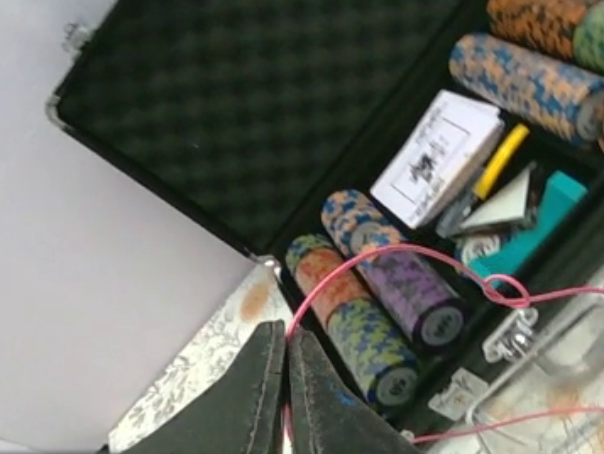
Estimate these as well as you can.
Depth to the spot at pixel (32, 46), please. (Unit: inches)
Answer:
Roughly 19.9 in
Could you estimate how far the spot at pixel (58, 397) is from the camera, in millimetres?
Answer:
Roughly 664 mm
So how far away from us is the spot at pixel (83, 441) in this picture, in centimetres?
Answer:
Roughly 69.9 cm
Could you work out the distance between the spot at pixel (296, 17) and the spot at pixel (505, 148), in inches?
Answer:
Roughly 7.5 in
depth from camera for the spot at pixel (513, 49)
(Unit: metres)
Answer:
Roughly 0.432 m
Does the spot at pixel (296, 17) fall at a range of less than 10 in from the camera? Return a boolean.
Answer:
False
